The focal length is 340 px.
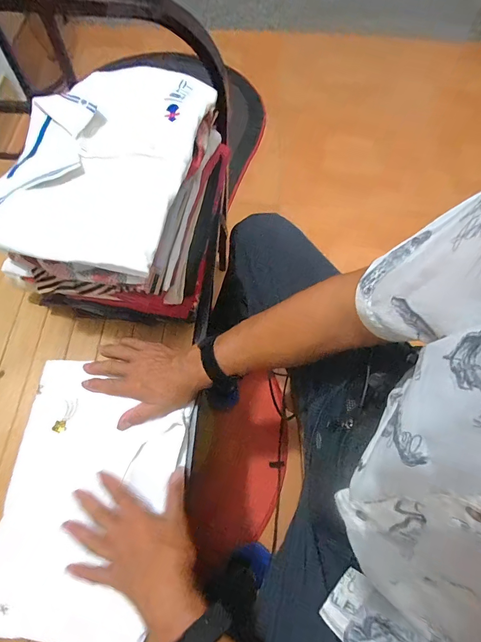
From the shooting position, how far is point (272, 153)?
1.27m

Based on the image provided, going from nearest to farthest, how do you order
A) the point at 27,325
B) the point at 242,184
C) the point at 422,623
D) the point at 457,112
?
the point at 422,623 → the point at 27,325 → the point at 242,184 → the point at 457,112

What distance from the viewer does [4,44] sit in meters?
1.13

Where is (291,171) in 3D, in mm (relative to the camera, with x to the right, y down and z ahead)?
(185, -551, 1282)

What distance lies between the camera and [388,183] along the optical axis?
1.29 metres

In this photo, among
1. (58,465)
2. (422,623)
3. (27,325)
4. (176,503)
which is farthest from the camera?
(27,325)

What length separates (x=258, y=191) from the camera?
1264mm

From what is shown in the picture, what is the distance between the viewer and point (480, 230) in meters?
0.23

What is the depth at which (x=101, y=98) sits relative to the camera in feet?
1.44

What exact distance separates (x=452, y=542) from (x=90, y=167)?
1.650ft

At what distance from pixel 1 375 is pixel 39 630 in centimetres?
33.7

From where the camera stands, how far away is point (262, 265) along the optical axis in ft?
1.90

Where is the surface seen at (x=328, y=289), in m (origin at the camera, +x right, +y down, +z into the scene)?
(0.091, -0.032, 0.360)

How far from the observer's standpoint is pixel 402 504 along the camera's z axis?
10.68 inches

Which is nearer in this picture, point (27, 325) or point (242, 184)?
point (27, 325)

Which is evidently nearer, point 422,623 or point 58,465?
point 422,623

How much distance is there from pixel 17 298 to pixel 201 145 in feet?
1.27

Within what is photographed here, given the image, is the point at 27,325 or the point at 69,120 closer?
the point at 69,120

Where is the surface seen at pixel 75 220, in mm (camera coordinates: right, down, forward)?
(-186, -112, 374)

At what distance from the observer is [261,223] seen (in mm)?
571

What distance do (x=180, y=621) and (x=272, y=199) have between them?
1.22 meters

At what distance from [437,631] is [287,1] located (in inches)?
97.55

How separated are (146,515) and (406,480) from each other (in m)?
0.28
